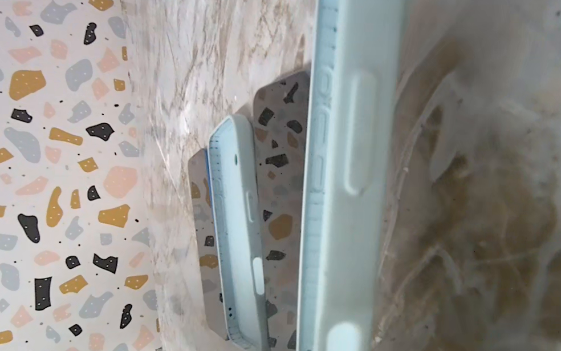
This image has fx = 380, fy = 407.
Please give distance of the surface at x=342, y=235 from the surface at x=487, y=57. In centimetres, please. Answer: ~7.2 centimetres
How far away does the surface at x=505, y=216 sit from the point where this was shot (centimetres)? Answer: ~9.5 centimetres
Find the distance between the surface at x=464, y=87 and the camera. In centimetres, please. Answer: ~10.8 centimetres
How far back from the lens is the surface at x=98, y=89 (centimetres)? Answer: ~81.4 centimetres
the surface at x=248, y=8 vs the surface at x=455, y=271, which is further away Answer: the surface at x=248, y=8
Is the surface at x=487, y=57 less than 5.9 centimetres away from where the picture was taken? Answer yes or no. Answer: no
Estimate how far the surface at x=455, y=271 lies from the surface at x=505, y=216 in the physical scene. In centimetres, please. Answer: ~2.3 centimetres
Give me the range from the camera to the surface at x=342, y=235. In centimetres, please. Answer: ~6.2 centimetres
